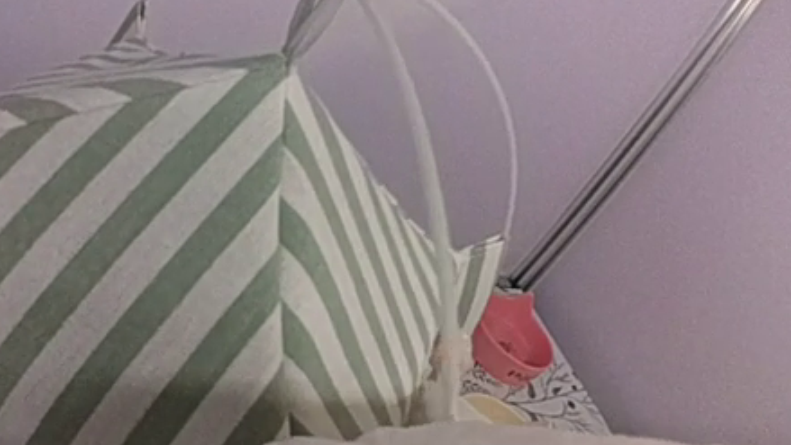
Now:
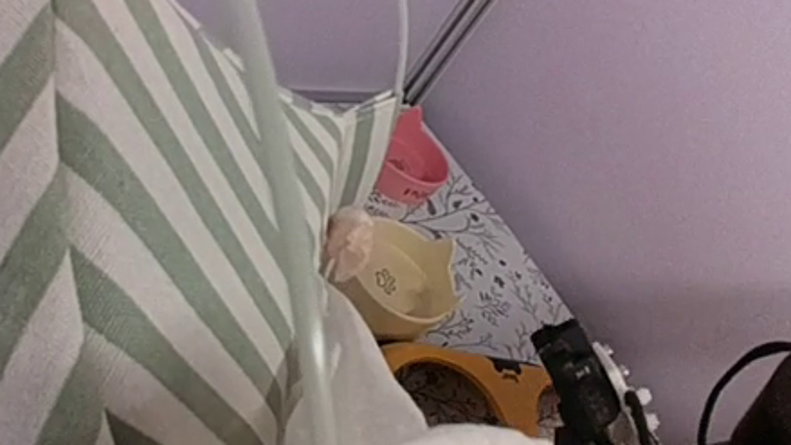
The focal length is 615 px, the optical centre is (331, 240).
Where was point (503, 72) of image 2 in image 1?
[614, 266]
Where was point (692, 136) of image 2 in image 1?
[788, 336]
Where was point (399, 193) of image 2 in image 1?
[503, 374]
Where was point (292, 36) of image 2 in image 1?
[421, 212]
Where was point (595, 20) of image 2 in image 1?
[705, 219]
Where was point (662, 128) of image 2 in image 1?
[759, 328]
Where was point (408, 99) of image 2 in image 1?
[519, 285]
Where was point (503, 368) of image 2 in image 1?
out of view
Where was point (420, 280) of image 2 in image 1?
out of view
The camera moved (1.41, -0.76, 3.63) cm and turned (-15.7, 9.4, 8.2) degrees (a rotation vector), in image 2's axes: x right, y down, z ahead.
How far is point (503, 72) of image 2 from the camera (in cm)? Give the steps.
Same point in image 1: (614, 266)
Lens distortion: too large to triangulate
Depth by eye ≈ 84.4 cm
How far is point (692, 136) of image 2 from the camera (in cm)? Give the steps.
Same point in image 1: (788, 336)
Lens distortion: too large to triangulate
Depth by eye ≈ 65.9 cm
